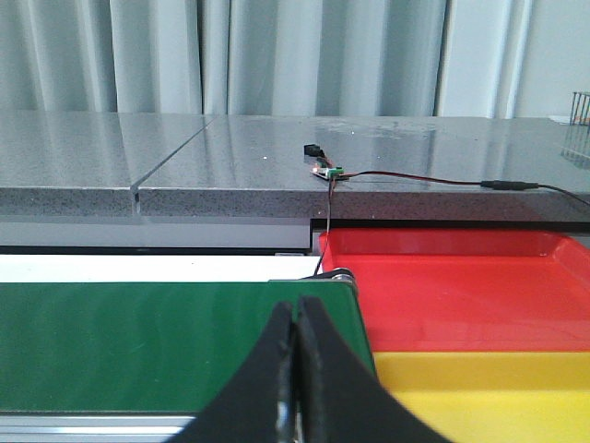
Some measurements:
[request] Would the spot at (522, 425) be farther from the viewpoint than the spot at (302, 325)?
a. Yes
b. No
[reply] a
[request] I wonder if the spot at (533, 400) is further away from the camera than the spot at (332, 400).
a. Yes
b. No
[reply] a
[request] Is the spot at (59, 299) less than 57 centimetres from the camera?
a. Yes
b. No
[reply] a
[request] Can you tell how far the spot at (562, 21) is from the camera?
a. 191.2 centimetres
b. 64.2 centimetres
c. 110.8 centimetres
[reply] c
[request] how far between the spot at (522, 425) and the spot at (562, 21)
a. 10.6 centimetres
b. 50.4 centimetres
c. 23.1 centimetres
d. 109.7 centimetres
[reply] d
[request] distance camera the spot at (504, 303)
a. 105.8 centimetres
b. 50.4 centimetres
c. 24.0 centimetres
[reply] b
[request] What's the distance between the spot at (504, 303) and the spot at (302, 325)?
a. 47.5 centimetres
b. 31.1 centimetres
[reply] a
